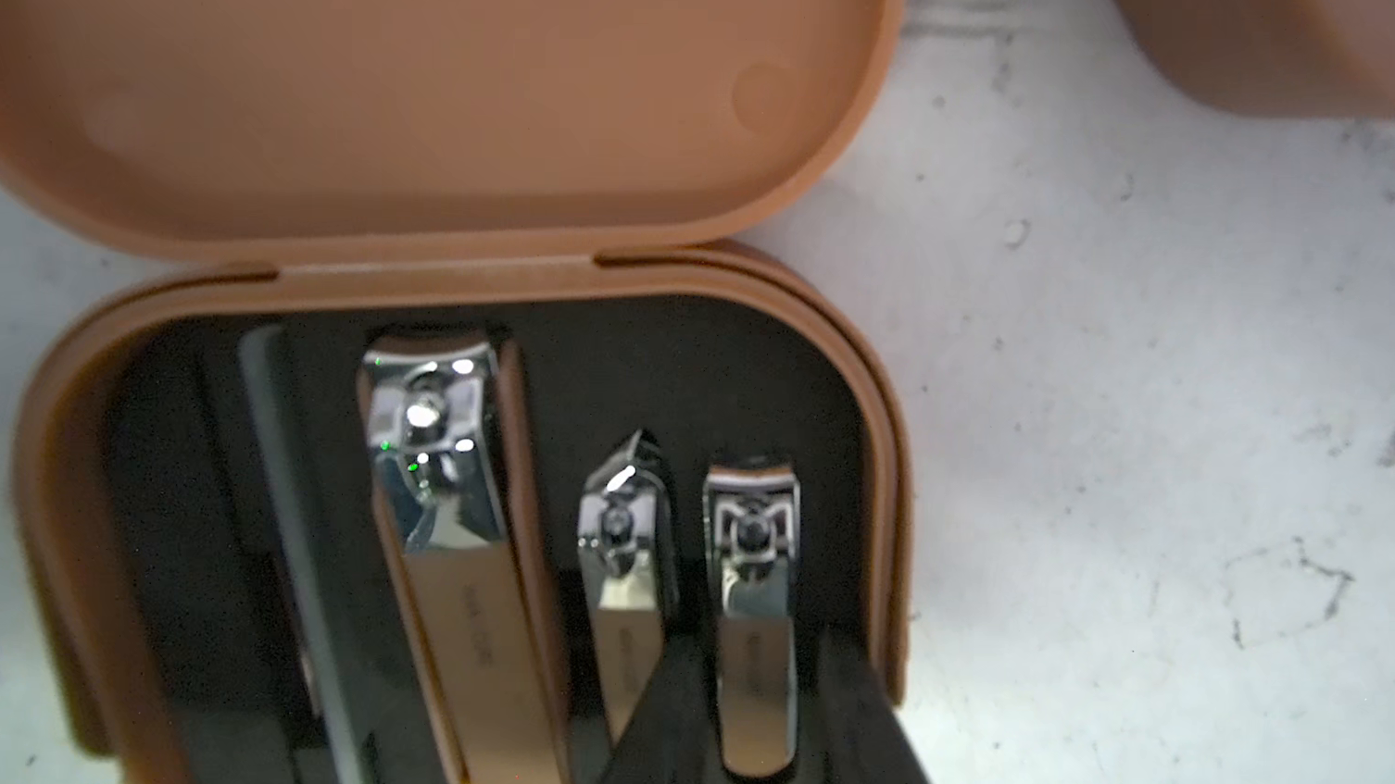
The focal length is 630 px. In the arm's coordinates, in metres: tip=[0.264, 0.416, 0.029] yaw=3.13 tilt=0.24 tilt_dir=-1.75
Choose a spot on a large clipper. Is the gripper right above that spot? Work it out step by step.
Large clipper: pixel (463, 589)
Where the gripper would land: (760, 672)
Error right in the image ≈ -0.039 m
Error up in the image ≈ 0.021 m
Image right, in the arm's axes = (cos(yaw), sin(yaw)) = (cos(3.13), sin(3.13)) = (-1.000, 0.012)
Image up, in the arm's axes = (-sin(yaw), cos(yaw)) = (-0.012, -1.000)
Move = error right × image right + error up × image up = -0.039 × (-1.000, 0.012) + 0.021 × (-0.012, -1.000) = (0.039, -0.021) m
New position = tip + move = (0.264, 0.416) + (0.039, -0.021) = (0.303, 0.395) m
Distance to move = √(0.039² + (-0.021)²) = 0.044 m
Lined up (within 0.02 m)? 0.044 ≥ 0.02, so no
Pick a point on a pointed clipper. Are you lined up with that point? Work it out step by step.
Pointed clipper: pixel (625, 542)
Where the gripper would land: (760, 672)
Error right in the image ≈ -0.018 m
Error up in the image ≈ 0.024 m
Image right, in the arm's axes = (cos(yaw), sin(yaw)) = (cos(3.13), sin(3.13)) = (-1.000, 0.012)
Image up, in the arm's axes = (-sin(yaw), cos(yaw)) = (-0.012, -1.000)
Move = error right × image right + error up × image up = -0.018 × (-1.000, 0.012) + 0.024 × (-0.012, -1.000) = (0.018, -0.024) m
New position = tip + move = (0.264, 0.416) + (0.018, -0.024) = (0.282, 0.392) m
Distance to move = √(0.018² + (-0.024)²) = 0.030 m
Lined up (within 0.02 m)? 0.030 ≥ 0.02, so no
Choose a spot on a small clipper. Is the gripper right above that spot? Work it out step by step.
Small clipper: pixel (750, 542)
Where the gripper would land: (760, 672)
Error right in the image ≈ -0.001 m
Error up in the image ≈ 0.024 m
Image right, in the arm's axes = (cos(yaw), sin(yaw)) = (cos(3.13), sin(3.13)) = (-1.000, 0.012)
Image up, in the arm's axes = (-sin(yaw), cos(yaw)) = (-0.012, -1.000)
Move = error right × image right + error up × image up = -0.001 × (-1.000, 0.012) + 0.024 × (-0.012, -1.000) = (0.001, -0.024) m
New position = tip + move = (0.264, 0.416) + (0.001, -0.024) = (0.265, 0.392) m
Distance to move = √(0.001² + (-0.024)²) = 0.024 m
Lined up (within 0.02 m)? 0.024 ≥ 0.02, so no
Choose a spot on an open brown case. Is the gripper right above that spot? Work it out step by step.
Open brown case: pixel (51, 491)
Where the gripper would land: (760, 672)
Error right in the image ≈ -0.086 m
Error up in the image ≈ 0.034 m
Image right, in the arm's axes = (cos(yaw), sin(yaw)) = (cos(3.13), sin(3.13)) = (-1.000, 0.012)
Image up, in the arm's axes = (-sin(yaw), cos(yaw)) = (-0.012, -1.000)
Move = error right × image right + error up × image up = -0.086 × (-1.000, 0.012) + 0.034 × (-0.012, -1.000) = (0.086, -0.035) m
New position = tip + move = (0.264, 0.416) + (0.086, -0.035) = (0.350, 0.381) m
Distance to move = √(0.086² + (-0.035)²) = 0.093 m
Lined up (within 0.02 m)? 0.093 ≥ 0.02, so no
